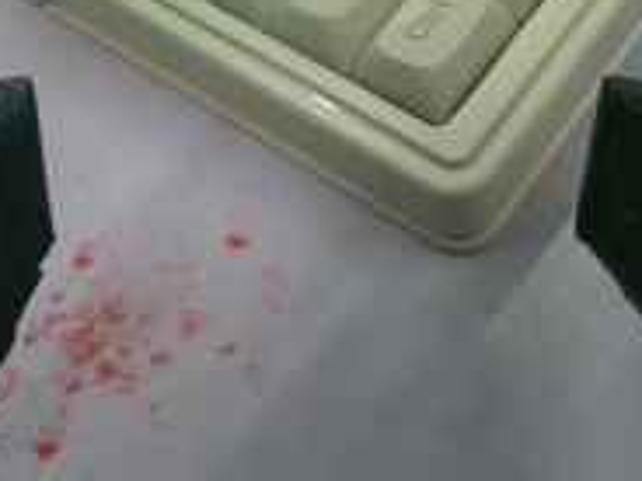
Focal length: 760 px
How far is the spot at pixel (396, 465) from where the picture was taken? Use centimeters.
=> 12.3
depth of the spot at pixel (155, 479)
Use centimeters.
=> 13.0
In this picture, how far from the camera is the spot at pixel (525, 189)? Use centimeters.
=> 13.2
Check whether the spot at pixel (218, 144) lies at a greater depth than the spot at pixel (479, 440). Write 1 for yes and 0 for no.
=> 1
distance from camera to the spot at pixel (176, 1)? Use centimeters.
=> 13.8
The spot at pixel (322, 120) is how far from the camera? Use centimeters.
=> 12.6
